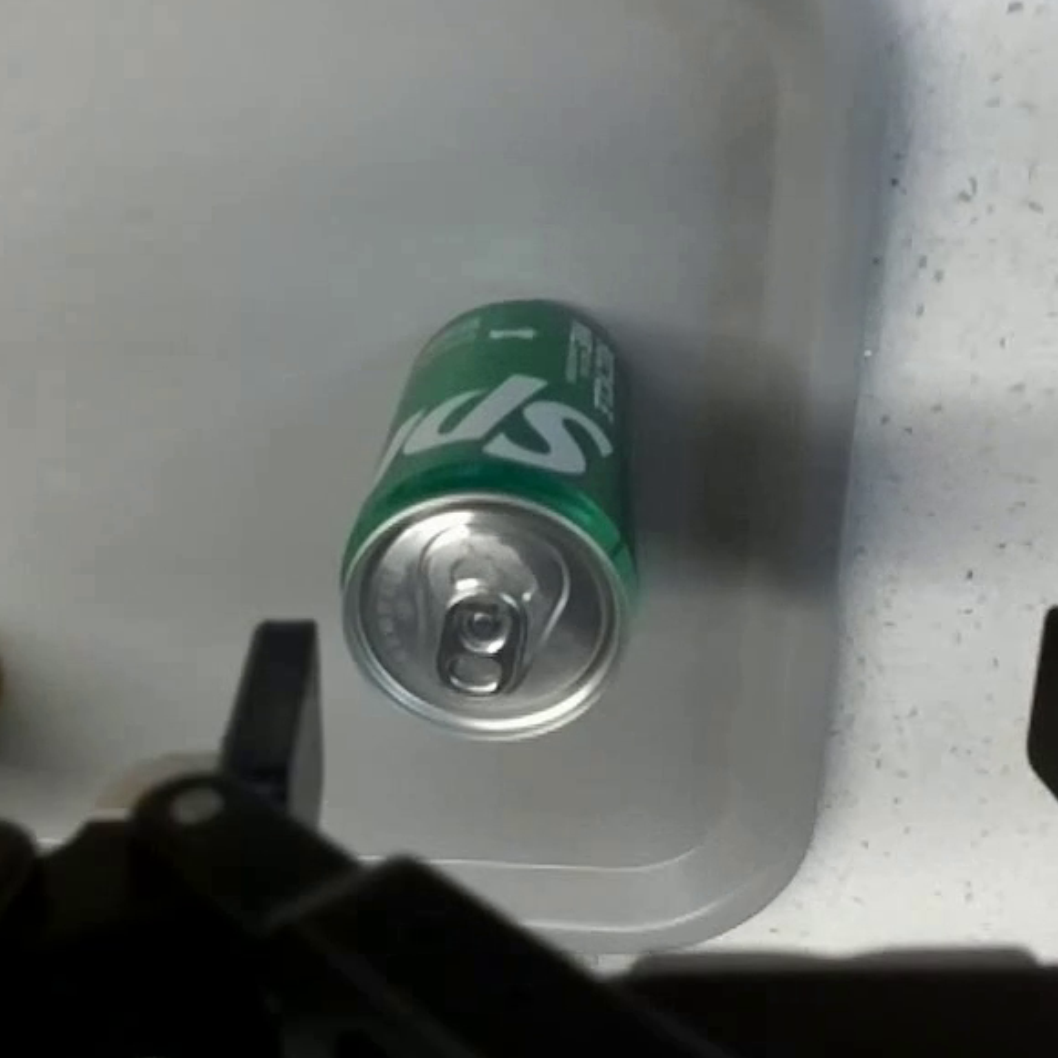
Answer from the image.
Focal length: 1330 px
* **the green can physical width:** 5 cm
